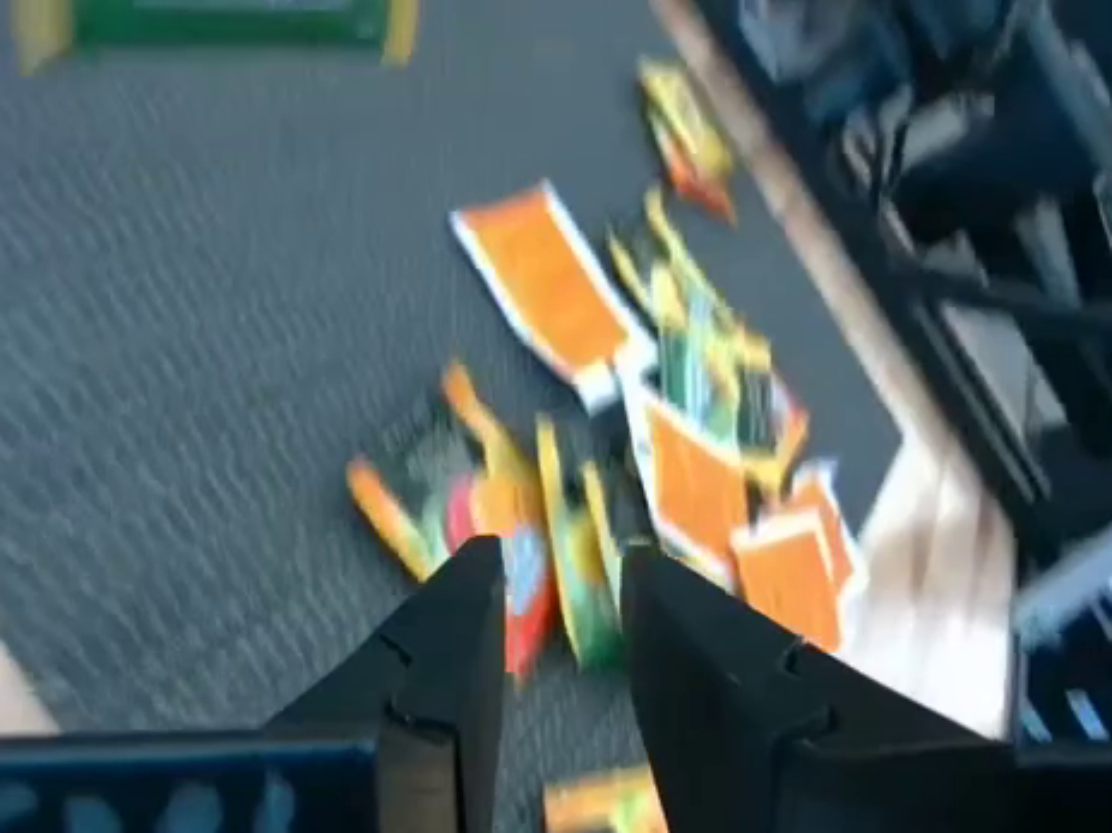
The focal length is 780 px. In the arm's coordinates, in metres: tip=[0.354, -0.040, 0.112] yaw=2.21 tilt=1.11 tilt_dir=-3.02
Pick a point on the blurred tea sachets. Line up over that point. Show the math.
Blurred tea sachets: at (556, 289)
Going straight down, the gripper lands at: (231, 692)
Error right in the image ≈ 0.094 m
Error up in the image ≈ 0.163 m
Image right, in the arm's axes = (cos(yaw), sin(yaw)) = (cos(2.21), sin(2.21)) = (-0.597, 0.803)
Image up, in the arm's axes = (-sin(yaw), cos(yaw)) = (-0.803, -0.597)
Move = error right · image right + error up · image up = 0.094 · (-0.597, 0.803) + 0.163 · (-0.803, -0.597) = (-0.187, -0.022) m
New position = tip + move = (0.354, -0.040) + (-0.187, -0.022) = (0.167, -0.062) m
Length of the move = √((-0.187)² + (-0.022)²) = 0.188 m
Already lined up (within 0.02 m)? 0.188 ≥ 0.02, so no
